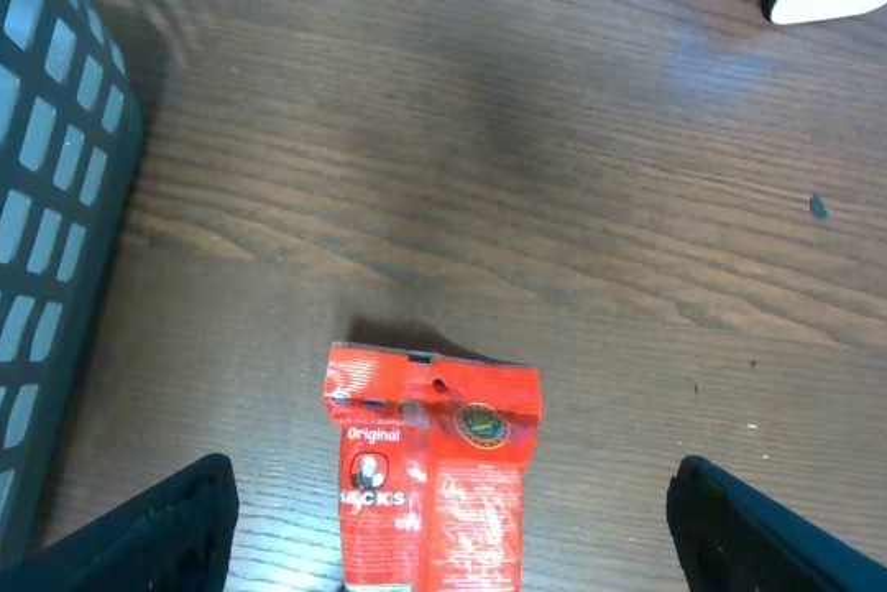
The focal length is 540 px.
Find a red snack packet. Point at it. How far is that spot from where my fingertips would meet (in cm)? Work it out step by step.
Where the fingertips would meet: pixel (443, 485), depth ≈ 9.5 cm
Red snack packet: pixel (436, 413), depth ≈ 25.6 cm
Ahead = object depth − fingertip depth = 25.6 − 9.5 = 16.1 cm
Right of the fingertips ≈ -0.5 cm
Down from the fingertips ≈ 2.2 cm
Total distance = √(ahead² + right² + down²) = √(16.1² + (-0.5)² + 2.2²) = 16.3 cm
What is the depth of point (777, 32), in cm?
34.2
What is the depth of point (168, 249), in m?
0.291
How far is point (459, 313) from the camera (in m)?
0.298
